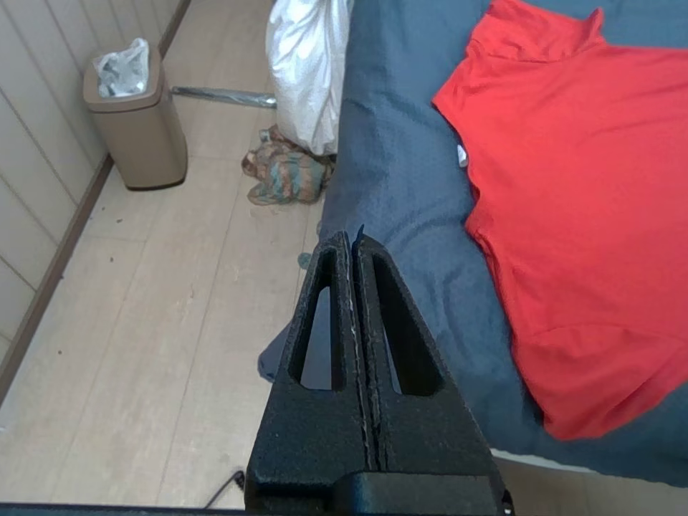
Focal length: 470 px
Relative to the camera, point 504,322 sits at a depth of 45.3 cm.
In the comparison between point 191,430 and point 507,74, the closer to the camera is point 507,74.
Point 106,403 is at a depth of 106.6 cm.
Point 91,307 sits 119.8 cm from the camera.
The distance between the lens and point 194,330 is 117.6 cm.
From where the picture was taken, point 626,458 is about 51.5 cm away.
